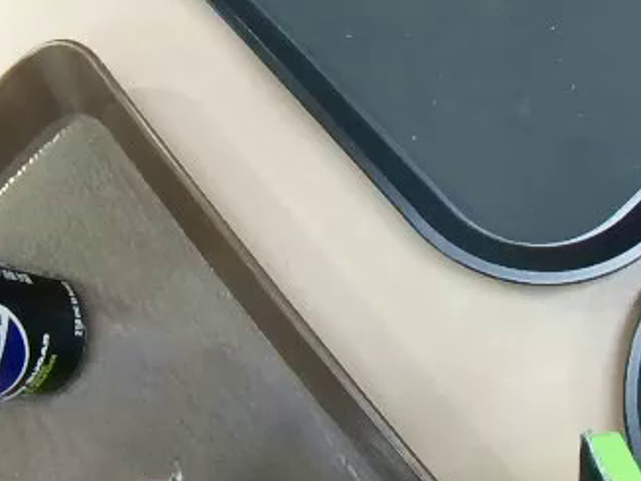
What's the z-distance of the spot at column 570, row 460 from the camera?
8.8 inches
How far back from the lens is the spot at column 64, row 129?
11.0 inches
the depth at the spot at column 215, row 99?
10.6 inches
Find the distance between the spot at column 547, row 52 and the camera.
9.6 inches
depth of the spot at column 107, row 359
10.2 inches
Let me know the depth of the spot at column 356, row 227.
9.9 inches
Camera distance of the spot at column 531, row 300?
9.2 inches
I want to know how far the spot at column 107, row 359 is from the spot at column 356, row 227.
4.2 inches
